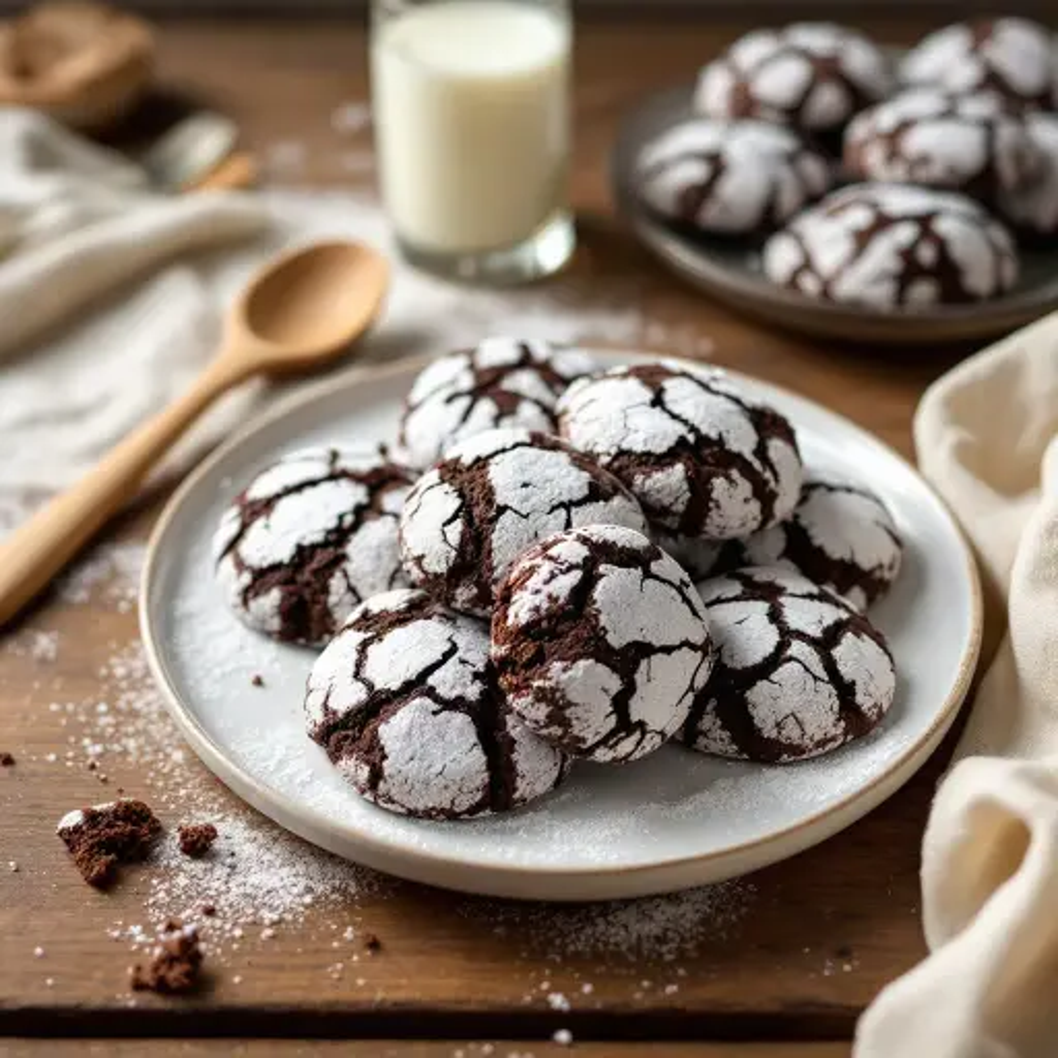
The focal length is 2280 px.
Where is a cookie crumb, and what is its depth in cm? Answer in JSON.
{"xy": [108, 837], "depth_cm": 53.1}
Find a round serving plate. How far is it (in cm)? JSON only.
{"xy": [594, 806], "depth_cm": 52.3}
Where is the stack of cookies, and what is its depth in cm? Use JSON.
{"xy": [563, 581], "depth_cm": 51.2}
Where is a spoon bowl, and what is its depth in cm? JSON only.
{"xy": [308, 306], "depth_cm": 73.5}
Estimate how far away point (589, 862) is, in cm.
50.5
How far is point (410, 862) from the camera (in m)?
0.50
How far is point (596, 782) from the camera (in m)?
0.53
